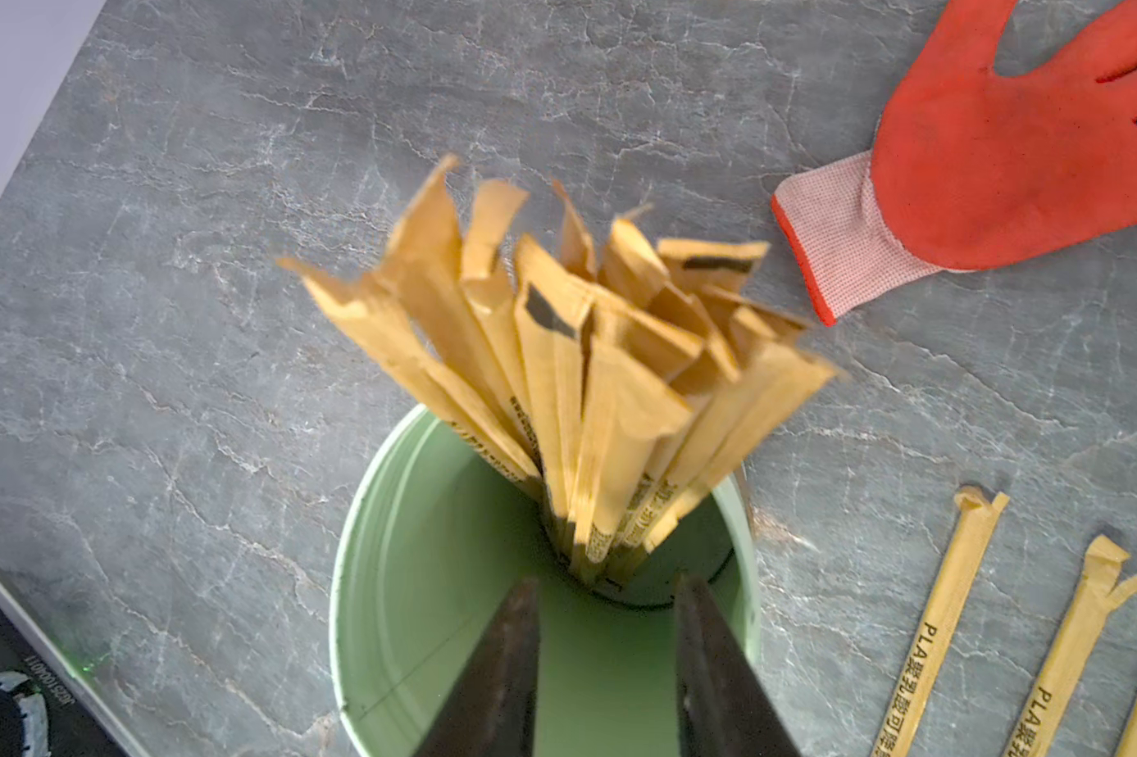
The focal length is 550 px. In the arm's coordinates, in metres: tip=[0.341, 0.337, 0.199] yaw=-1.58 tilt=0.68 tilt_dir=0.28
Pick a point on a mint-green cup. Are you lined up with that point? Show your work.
Mint-green cup: pixel (397, 629)
Spot straight below the gripper: (642, 557)
Gap right in the image ≈ -0.071 m
Gap up in the image ≈ -0.024 m
Image right, in the arm's axes = (cos(yaw), sin(yaw)) = (cos(-1.58), sin(-1.58)) = (-0.009, -1.000)
Image up, in the arm's axes = (-sin(yaw), cos(yaw)) = (1.000, -0.009)
Move = gap right * image right + gap up * image up = -0.071 * (-0.009, -1.000) + (-0.024) * (1.000, -0.009) = (-0.023, 0.071) m
Target = tip + move = (0.341, 0.337) + (-0.023, 0.071) = (0.318, 0.408) m
Distance to move = sqrt((-0.023)^2 + 0.071^2) = 0.075 m
Lined up (within 0.02 m)? 0.075 >= 0.02, so no
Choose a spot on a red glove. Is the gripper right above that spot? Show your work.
Red glove: pixel (1009, 168)
Spot straight below the gripper: (642, 557)
Gap right in the image ≈ 0.146 m
Gap up in the image ≈ 0.133 m
Image right, in the arm's axes = (cos(yaw), sin(yaw)) = (cos(-1.58), sin(-1.58)) = (-0.009, -1.000)
Image up, in the arm's axes = (-sin(yaw), cos(yaw)) = (1.000, -0.009)
Move = gap right * image right + gap up * image up = 0.146 * (-0.009, -1.000) + 0.133 * (1.000, -0.009) = (0.132, -0.147) m
Target = tip + move = (0.341, 0.337) + (0.132, -0.147) = (0.473, 0.190) m
Distance to move = sqrt(0.132^2 + (-0.147)^2) = 0.198 m
Lined up (within 0.02 m)? 0.198 >= 0.02, so no
